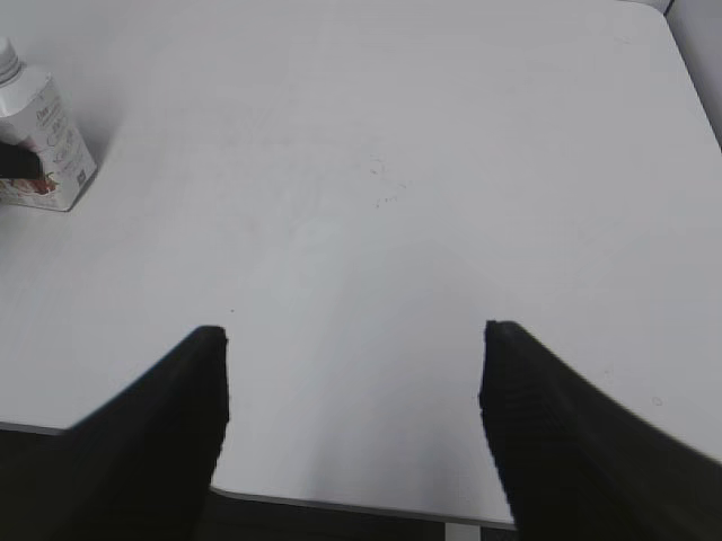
Can you tell me the distance from the gripper's fingers to the bottle?
Answer:
14.3 inches
What direction, left or right, puts the gripper in line with the round white cap?
Answer:
left
Tell me whether the jaws would still fall short of the round white cap once pushed 30 inches along their axis.
Answer:
no
